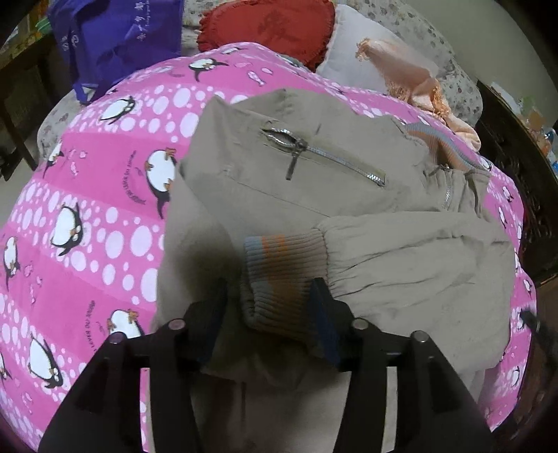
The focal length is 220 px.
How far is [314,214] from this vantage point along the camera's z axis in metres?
0.140

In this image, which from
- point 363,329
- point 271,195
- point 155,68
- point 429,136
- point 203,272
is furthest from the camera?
point 155,68

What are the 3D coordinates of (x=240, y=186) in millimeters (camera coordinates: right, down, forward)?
(-18, -26, 132)

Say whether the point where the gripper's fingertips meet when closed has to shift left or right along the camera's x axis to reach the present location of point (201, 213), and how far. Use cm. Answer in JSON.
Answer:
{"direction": "left", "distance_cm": 3.8}

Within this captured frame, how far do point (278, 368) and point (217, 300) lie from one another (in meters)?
0.062

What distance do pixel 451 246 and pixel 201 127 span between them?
0.210 m

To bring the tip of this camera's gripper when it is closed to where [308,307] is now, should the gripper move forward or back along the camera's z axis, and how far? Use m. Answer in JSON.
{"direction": "back", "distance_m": 0.022}

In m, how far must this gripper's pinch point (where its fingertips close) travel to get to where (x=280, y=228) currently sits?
0.036

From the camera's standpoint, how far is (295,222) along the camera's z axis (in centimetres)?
13.7

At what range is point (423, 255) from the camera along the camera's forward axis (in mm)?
123

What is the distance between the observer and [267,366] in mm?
109

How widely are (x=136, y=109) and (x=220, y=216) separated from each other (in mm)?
160

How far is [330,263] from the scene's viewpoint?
0.119 metres

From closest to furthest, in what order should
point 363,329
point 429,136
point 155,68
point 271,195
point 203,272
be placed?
point 363,329, point 203,272, point 271,195, point 429,136, point 155,68

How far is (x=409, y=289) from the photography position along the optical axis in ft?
0.384

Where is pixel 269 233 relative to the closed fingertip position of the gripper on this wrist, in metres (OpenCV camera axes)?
(0.001, -0.031, 0.002)

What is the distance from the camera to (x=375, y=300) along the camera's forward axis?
114 mm

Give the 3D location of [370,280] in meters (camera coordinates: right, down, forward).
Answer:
(0.062, 0.032, 0.117)

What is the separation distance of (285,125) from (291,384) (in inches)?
6.80

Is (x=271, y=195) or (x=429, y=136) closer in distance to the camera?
(x=271, y=195)

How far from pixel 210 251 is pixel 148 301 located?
71mm

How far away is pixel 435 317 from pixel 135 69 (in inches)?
22.97

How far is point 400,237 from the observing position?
0.403 ft

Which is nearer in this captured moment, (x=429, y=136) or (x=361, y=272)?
(x=361, y=272)

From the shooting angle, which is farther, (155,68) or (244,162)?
(155,68)

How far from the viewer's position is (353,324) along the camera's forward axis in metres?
0.072

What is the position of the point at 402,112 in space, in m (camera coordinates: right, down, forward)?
(0.232, -0.199, 0.278)
